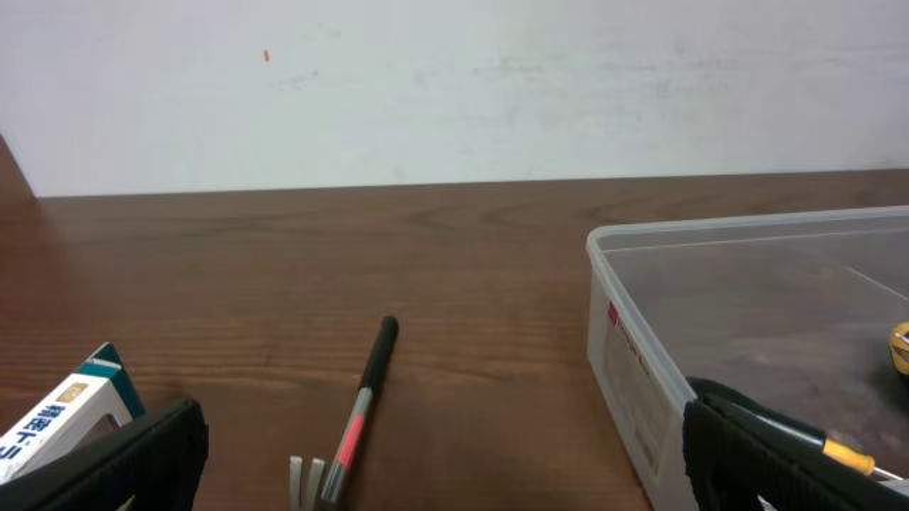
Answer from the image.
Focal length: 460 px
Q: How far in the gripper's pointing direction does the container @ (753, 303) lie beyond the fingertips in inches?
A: Around 9.3 inches.
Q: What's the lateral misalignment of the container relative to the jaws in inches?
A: Right: 9.2 inches.
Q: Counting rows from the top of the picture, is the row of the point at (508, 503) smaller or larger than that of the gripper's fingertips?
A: Larger.
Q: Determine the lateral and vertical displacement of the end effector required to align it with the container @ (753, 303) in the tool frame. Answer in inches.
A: Right: 9.2 inches / down: 4.7 inches.
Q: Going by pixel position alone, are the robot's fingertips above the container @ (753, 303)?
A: No.
